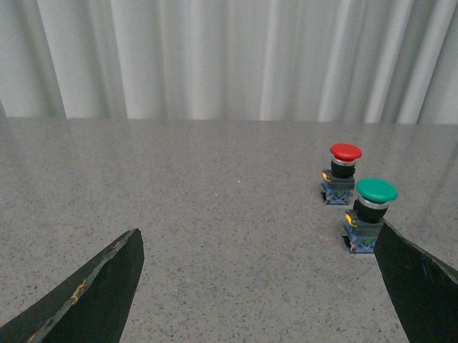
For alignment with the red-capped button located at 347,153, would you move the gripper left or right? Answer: right
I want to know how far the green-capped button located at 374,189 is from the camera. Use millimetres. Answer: 273
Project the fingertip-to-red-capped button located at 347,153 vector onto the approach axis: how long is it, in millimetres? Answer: 237
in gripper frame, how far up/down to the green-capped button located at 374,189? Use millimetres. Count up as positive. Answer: -79
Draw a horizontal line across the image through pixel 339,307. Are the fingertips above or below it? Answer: above
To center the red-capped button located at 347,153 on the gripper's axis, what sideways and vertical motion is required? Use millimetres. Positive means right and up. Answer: [136, -80]
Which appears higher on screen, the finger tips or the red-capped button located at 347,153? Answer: the red-capped button located at 347,153
